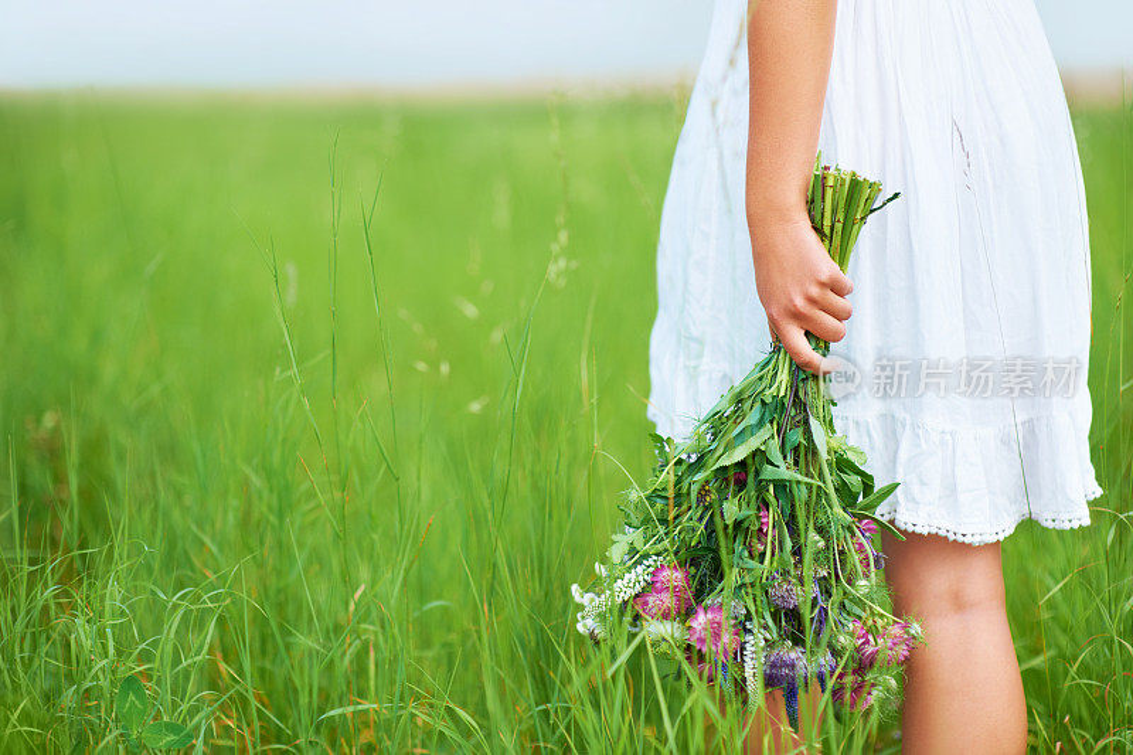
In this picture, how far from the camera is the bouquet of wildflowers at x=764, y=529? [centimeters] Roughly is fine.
129 cm
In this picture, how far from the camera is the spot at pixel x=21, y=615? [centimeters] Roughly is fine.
149 cm
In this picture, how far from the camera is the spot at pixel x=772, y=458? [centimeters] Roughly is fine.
127 cm
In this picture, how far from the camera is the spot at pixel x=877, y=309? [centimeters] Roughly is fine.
142 cm
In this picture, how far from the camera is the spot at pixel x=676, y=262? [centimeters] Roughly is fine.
158 cm
